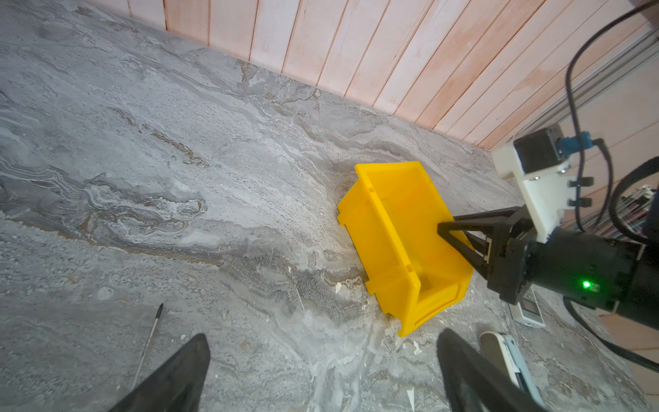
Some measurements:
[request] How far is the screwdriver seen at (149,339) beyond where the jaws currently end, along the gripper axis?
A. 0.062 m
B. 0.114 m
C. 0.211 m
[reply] A
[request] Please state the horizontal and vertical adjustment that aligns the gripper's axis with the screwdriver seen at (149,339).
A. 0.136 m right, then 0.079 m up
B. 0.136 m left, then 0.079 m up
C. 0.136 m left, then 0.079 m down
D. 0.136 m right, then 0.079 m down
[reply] C
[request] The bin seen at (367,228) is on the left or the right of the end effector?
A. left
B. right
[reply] B
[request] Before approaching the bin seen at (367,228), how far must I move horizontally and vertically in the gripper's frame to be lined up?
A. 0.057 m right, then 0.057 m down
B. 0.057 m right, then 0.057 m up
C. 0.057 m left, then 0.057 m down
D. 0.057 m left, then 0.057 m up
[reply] A
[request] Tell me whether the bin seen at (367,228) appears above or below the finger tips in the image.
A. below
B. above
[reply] B
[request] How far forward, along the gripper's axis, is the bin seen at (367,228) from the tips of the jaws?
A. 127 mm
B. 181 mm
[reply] B
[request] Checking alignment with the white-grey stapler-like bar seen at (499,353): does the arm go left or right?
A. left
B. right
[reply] B
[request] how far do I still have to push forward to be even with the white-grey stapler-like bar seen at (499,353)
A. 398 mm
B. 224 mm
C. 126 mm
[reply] C
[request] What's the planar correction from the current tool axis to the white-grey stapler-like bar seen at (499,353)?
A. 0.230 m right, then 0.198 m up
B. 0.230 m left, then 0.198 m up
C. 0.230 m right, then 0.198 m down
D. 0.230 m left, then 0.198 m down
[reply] C
